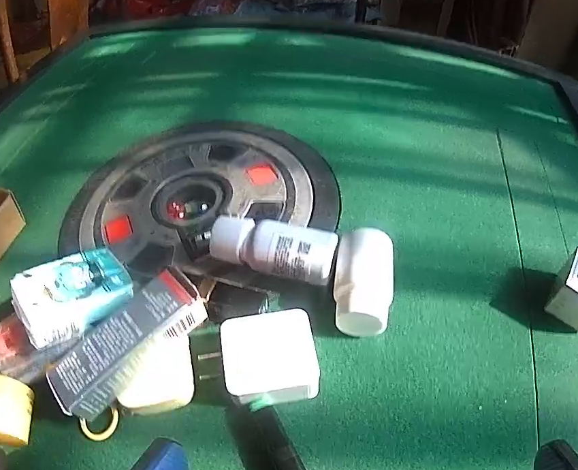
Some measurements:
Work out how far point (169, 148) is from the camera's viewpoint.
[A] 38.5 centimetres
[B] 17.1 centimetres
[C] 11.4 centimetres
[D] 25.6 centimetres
A
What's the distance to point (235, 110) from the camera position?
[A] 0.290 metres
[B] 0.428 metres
B
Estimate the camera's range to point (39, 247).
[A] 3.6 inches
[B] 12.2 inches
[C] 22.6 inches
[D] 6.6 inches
B
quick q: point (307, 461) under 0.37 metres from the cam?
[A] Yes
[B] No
A
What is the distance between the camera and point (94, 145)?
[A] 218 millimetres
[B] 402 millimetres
B
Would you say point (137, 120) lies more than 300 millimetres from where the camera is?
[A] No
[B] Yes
B
